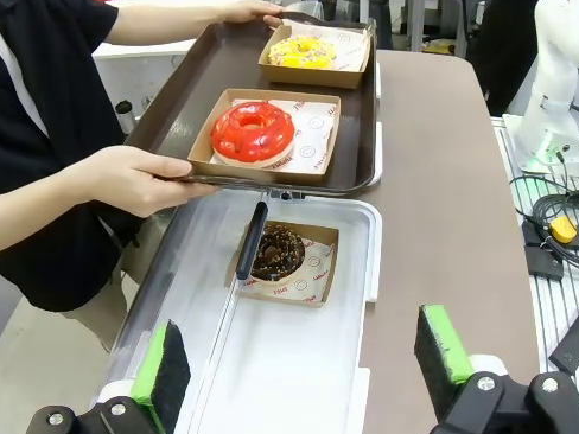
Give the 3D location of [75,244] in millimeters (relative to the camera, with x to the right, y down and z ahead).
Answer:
(-349, 48, 645)

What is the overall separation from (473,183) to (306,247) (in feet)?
1.11

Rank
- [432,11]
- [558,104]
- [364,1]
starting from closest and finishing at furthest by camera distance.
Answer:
1. [558,104]
2. [364,1]
3. [432,11]

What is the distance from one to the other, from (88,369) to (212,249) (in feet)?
3.73

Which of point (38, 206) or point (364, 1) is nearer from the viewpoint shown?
point (38, 206)

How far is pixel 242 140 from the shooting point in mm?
439

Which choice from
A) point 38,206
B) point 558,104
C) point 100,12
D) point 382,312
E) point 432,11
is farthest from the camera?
point 432,11

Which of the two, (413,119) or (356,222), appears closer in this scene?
(356,222)

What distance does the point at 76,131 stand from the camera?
59.3 cm

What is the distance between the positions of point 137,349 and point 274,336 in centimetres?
18.0

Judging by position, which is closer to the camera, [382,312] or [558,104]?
[382,312]

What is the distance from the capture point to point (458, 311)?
0.57m

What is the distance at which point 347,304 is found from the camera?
0.58m

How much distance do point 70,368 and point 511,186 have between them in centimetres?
157.7

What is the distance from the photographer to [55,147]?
541 mm

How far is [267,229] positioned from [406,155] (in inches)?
12.63

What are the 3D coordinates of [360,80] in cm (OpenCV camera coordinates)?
(9.8, -18.5, 56.2)

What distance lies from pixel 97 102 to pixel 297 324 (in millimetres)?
466

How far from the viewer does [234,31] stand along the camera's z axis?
710 mm

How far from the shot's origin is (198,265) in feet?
2.04

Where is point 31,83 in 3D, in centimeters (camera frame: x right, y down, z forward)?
(-34.7, -17.9, 49.0)

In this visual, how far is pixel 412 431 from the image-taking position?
465mm

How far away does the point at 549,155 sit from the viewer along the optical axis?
0.93 metres
